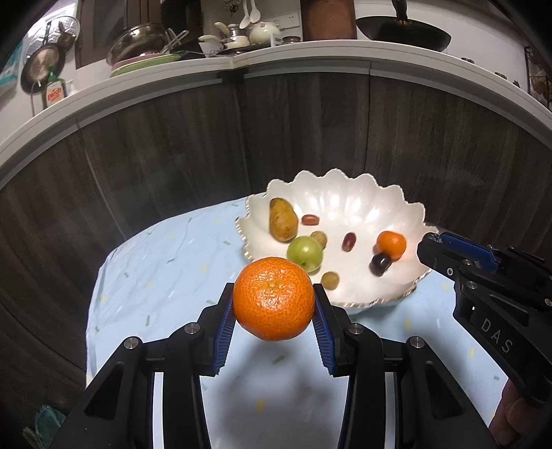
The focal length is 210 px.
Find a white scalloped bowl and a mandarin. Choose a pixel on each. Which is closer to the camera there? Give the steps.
White scalloped bowl: pixel (347, 204), depth ≈ 37.0 cm
Mandarin: pixel (273, 299), depth ≈ 9.2 cm
Depths: 9.2 < 37.0
Closer to the camera: mandarin
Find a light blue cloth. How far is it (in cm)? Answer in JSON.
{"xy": [275, 396], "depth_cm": 16.7}
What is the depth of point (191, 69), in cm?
36.5
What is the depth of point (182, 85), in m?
0.385
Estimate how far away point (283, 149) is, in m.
0.557
